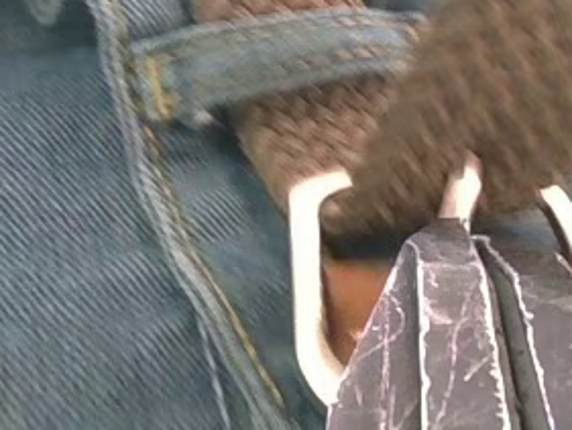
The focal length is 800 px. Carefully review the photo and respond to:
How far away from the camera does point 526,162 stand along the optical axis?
0.299ft

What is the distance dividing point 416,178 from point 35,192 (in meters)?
0.061

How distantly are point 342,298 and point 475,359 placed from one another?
0.124ft

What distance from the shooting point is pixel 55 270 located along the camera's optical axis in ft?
0.390

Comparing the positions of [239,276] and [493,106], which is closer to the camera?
[493,106]

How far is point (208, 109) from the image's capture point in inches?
4.72

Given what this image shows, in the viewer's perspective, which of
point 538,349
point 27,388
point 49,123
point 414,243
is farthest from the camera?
point 49,123

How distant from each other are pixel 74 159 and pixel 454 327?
0.264ft

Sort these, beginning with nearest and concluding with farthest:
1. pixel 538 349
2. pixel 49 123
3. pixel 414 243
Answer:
pixel 538 349, pixel 414 243, pixel 49 123

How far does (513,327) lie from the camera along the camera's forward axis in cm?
6.9

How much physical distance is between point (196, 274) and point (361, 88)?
3.6cm

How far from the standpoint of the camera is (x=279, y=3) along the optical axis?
122 mm

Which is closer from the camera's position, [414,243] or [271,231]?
[414,243]

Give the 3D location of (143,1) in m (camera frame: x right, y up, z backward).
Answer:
(-0.022, 0.033, -0.127)

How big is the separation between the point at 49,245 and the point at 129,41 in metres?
0.032

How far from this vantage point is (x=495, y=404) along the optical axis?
61mm

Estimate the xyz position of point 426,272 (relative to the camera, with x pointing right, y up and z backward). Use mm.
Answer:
(14, -6, -78)

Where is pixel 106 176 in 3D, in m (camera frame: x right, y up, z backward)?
(-0.027, 0.006, -0.129)

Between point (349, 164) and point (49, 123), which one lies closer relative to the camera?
point (349, 164)

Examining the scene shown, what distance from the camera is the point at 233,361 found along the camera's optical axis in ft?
0.345

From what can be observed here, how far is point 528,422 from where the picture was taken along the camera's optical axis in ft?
0.200

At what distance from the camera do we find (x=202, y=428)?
10.3cm

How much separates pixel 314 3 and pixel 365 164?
0.036 metres
